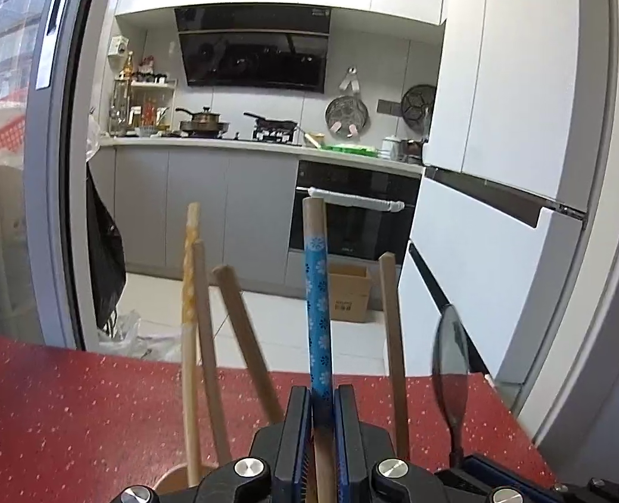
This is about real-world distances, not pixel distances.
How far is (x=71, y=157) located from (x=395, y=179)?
5.075ft

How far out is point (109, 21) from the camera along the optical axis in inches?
65.04

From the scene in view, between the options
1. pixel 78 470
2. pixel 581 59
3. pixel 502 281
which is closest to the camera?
pixel 78 470

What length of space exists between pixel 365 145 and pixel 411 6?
898mm

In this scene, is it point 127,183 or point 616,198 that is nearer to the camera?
point 616,198

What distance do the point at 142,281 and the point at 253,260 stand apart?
0.649 meters

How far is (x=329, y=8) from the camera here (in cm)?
157.5

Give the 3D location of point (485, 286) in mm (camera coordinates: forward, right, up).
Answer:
(596, 310, -56)

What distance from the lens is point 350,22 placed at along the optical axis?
178.8cm

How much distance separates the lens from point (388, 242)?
5.974 ft

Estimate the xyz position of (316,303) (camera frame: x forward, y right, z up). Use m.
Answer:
(0.126, 0.002, -0.018)

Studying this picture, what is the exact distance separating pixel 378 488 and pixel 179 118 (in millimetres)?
2208

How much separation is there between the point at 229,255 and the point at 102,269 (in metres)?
1.155

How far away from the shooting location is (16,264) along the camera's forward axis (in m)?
0.519

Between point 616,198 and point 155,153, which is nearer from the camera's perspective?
point 616,198

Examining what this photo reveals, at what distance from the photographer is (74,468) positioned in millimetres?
233

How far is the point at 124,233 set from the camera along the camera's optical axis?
1.903 metres

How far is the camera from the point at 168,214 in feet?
6.107

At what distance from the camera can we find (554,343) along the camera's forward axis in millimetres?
355

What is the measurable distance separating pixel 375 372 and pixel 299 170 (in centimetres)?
99.4

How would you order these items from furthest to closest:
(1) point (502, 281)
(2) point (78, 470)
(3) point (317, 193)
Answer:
(3) point (317, 193), (1) point (502, 281), (2) point (78, 470)

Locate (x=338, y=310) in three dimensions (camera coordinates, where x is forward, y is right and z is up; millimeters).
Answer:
(1747, 140, -281)

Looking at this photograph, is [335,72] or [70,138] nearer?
[70,138]
